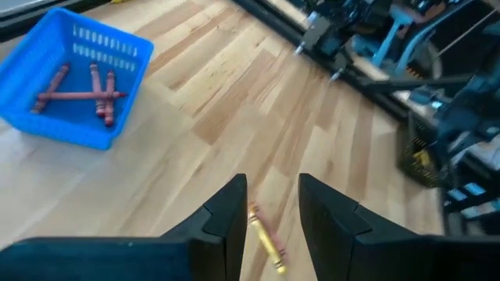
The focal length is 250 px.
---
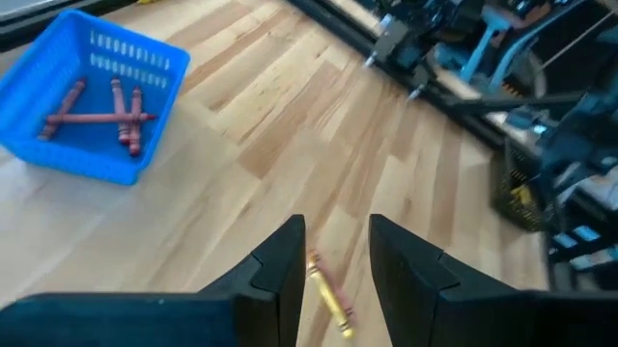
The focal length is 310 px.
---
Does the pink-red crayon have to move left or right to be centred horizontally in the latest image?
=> Right.
